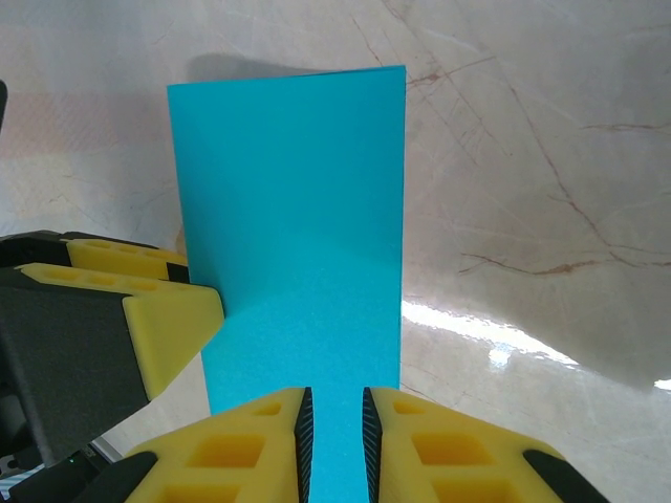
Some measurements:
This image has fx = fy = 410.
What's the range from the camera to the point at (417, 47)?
about 9.8 cm
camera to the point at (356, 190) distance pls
about 11.8 cm
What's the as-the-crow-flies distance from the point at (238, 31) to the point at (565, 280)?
about 12.0 cm
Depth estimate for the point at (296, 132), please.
about 12.3 cm
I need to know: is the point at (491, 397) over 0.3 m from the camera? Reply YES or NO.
NO
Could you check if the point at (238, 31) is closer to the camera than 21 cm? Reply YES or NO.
YES
